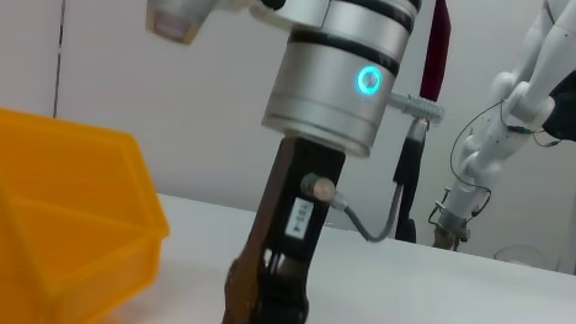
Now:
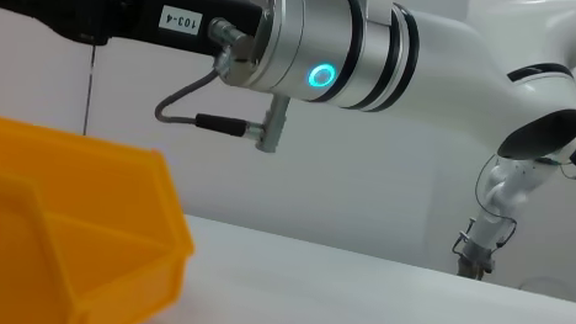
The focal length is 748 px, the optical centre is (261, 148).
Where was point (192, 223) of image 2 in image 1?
[166, 203]
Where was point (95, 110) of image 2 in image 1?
[65, 90]
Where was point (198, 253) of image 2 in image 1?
[173, 233]
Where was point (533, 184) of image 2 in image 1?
[507, 152]
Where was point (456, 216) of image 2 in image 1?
[431, 186]
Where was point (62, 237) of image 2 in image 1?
[33, 222]
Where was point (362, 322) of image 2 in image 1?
[341, 297]
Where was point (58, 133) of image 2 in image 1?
[25, 116]
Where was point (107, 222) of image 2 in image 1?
[80, 205]
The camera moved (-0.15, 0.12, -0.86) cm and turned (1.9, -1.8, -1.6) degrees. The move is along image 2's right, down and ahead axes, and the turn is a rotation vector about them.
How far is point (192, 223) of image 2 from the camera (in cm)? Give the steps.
Same point in image 1: (166, 203)
Lens distortion: small
Corrected for the turn = (166, 203) rotated by (-1.9, 1.8, 1.6) degrees = (188, 225)
Shift in x = 188 - 192 = -4 px, too small to triangulate
Depth by eye ≈ 79.4 cm
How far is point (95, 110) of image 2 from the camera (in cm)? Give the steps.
Same point in image 1: (65, 90)
Lens distortion: small
Corrected for the turn = (65, 90) rotated by (-1.9, 1.8, 1.6) degrees = (92, 110)
Shift in x = 92 - 95 = -3 px, too small to triangulate
Depth by eye ≈ 84.6 cm
